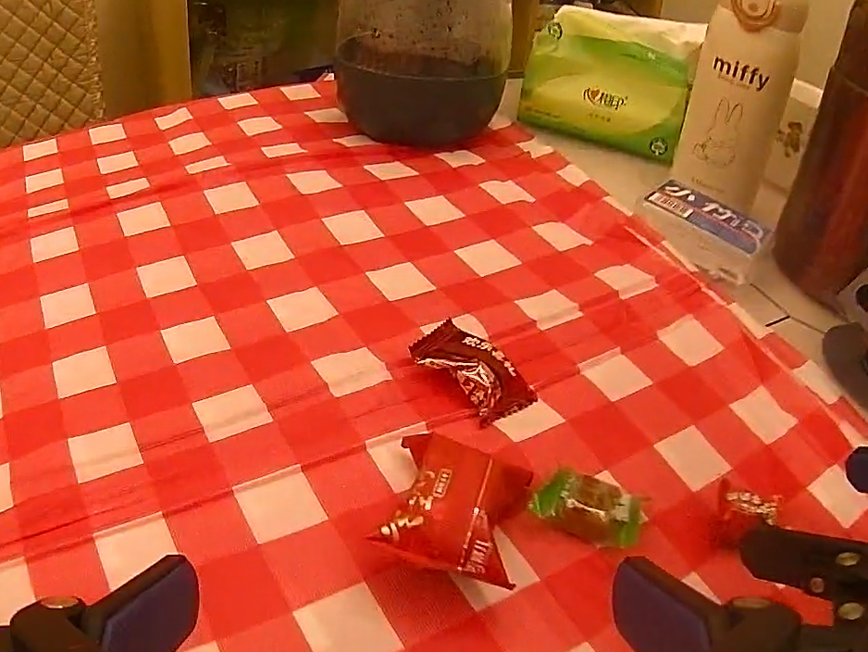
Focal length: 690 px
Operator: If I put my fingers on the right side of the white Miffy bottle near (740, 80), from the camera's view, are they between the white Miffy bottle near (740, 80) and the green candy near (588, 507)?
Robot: No
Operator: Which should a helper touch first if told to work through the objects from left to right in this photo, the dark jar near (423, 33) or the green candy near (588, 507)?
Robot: The dark jar
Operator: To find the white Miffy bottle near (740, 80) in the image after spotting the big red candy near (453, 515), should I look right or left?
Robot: Right
